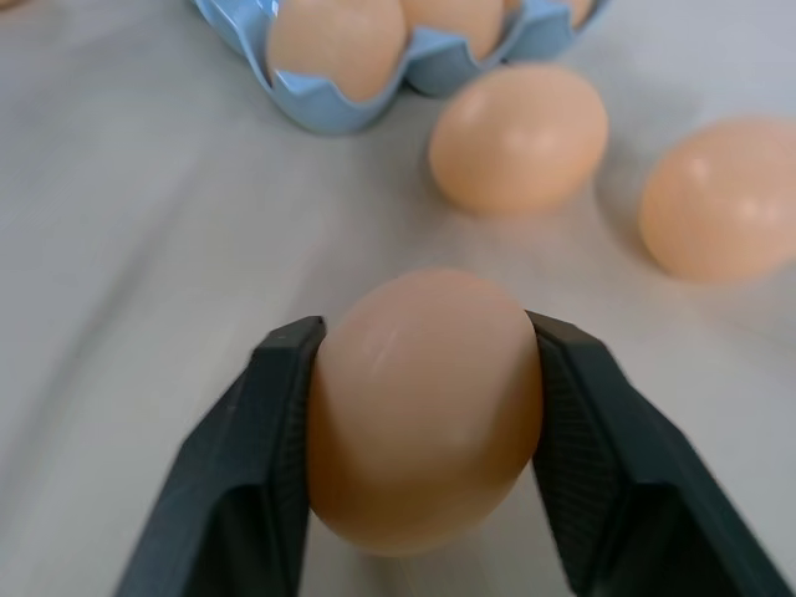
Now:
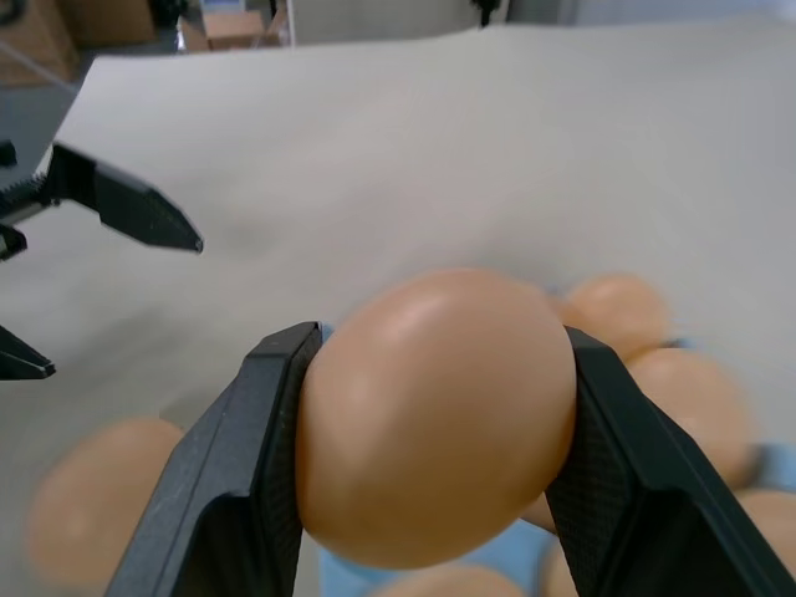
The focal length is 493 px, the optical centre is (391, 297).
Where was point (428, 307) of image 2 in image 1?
moved
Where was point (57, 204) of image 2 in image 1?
out of view
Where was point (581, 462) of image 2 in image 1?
on the gripper
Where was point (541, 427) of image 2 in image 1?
moved
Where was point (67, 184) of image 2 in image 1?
out of view
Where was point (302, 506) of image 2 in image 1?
on the gripper
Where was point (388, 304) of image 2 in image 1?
moved
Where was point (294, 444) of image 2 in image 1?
on the gripper
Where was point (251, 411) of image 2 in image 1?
on the gripper
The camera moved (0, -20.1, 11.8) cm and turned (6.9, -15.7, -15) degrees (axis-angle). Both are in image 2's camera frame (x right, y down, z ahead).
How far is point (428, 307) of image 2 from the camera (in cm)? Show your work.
Same point in image 1: it moved, so can't triangulate
Depth ≈ 7.2 cm
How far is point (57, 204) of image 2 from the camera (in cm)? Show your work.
Same point in image 1: out of view, so can't triangulate
Depth ≈ 20.7 cm
